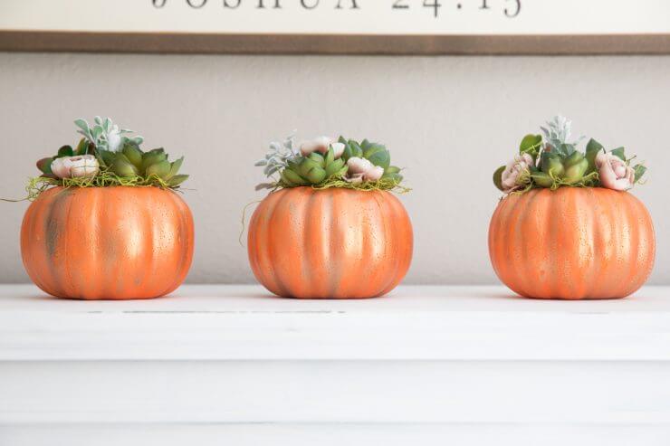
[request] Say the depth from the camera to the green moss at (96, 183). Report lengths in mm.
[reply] 759
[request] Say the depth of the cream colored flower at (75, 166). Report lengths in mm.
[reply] 751
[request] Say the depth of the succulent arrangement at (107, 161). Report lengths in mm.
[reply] 760
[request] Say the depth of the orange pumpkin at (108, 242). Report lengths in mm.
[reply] 740
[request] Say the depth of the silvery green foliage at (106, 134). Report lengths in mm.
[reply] 775
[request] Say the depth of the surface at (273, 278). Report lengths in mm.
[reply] 774
